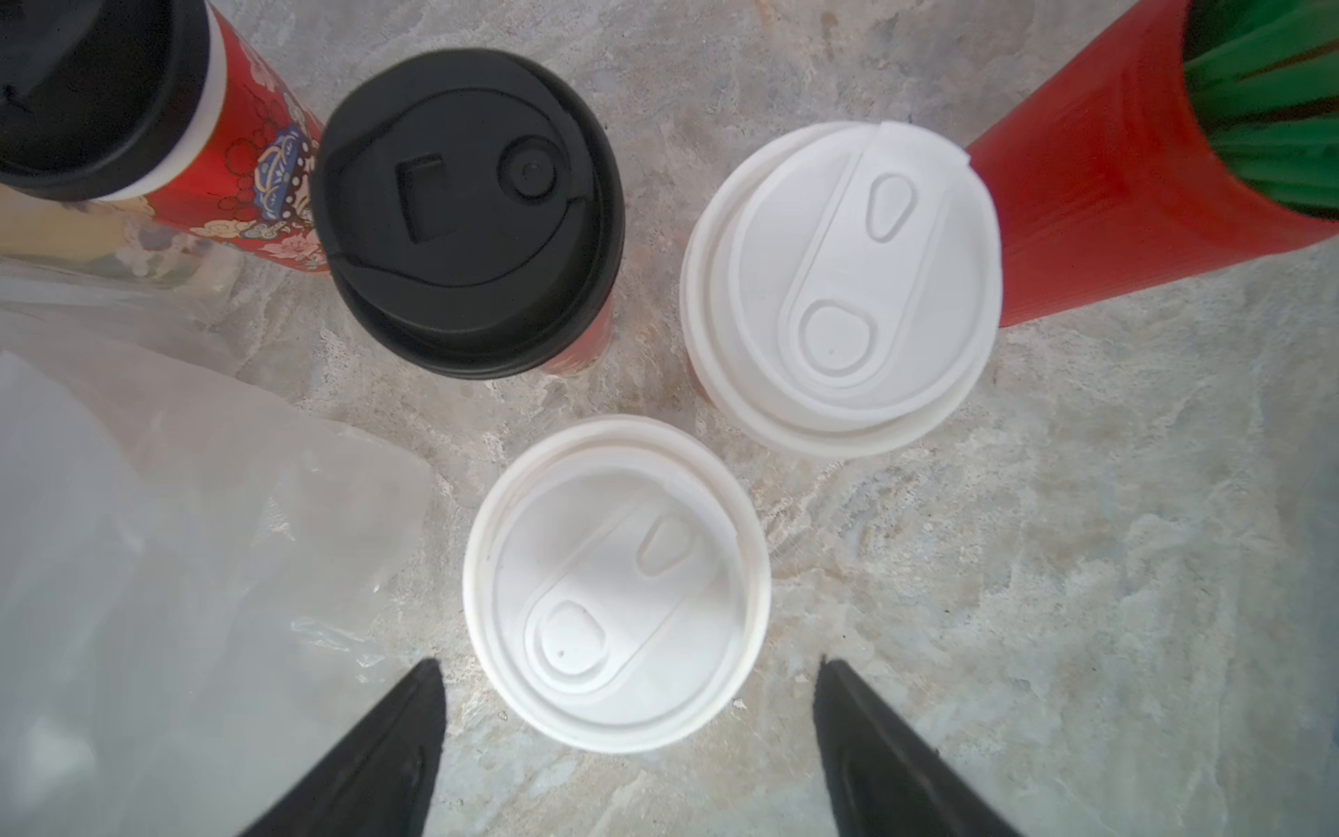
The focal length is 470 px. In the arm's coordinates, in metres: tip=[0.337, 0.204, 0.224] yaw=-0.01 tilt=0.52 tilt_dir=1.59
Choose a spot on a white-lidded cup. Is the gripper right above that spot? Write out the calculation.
White-lidded cup: at (844, 283)
Where the gripper would land: (644, 628)
Error right in the picture ~ 0.053 m
Error up in the picture ~ 0.088 m
Picture right, in the arm's axes = (cos(yaw), sin(yaw)) = (cos(-0.01), sin(-0.01)) = (1.000, -0.010)
Picture up, in the arm's axes = (-sin(yaw), cos(yaw)) = (0.010, 1.000)
Move = error right * picture right + error up * picture up = 0.053 * (1.000, -0.010) + 0.088 * (0.010, 1.000) = (0.054, 0.087) m
New position = tip + move = (0.337, 0.204) + (0.054, 0.087) = (0.391, 0.291) m
Distance to move = sqrt(0.054**2 + 0.087**2) = 0.102 m
Lined up (within 0.02 m)? 0.102 >= 0.02, so no
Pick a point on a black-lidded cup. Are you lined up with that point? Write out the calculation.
Black-lidded cup: at (467, 190)
Where the gripper would land: (644, 628)
Error right in the picture ~ -0.051 m
Error up in the picture ~ 0.111 m
Picture right, in the arm's axes = (cos(yaw), sin(yaw)) = (cos(-0.01), sin(-0.01)) = (1.000, -0.010)
Picture up, in the arm's axes = (-sin(yaw), cos(yaw)) = (0.010, 1.000)
Move = error right * picture right + error up * picture up = -0.051 * (1.000, -0.010) + 0.111 * (0.010, 1.000) = (-0.050, 0.112) m
New position = tip + move = (0.337, 0.204) + (-0.050, 0.112) = (0.287, 0.316) m
Distance to move = sqrt((-0.050)**2 + 0.112**2) = 0.123 m
Lined up (within 0.02 m)? 0.123 >= 0.02, so no
